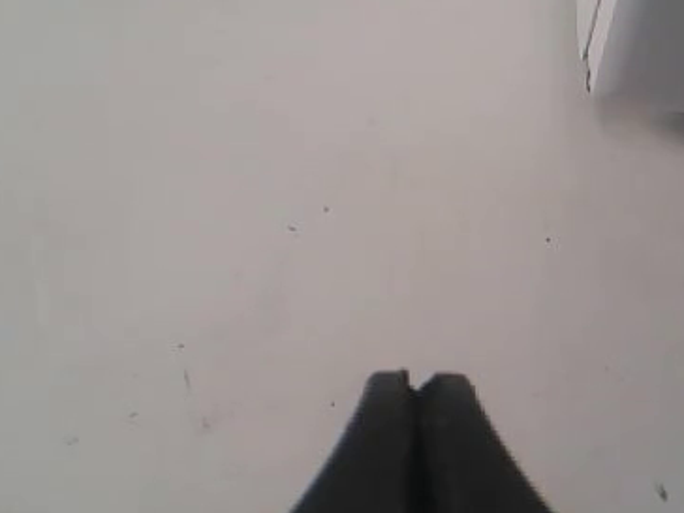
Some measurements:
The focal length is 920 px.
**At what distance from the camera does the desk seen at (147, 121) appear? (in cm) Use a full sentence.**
The distance from the camera to the desk seen at (147, 121) is 36.1 cm.

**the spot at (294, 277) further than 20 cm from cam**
yes

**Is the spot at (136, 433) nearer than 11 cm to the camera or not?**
no

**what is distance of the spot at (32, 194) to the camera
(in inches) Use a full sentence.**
Along the camera's viewing axis, the spot at (32, 194) is 13.0 in out.

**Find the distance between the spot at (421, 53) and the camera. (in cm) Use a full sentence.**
From the lens, the spot at (421, 53) is about 40.2 cm away.

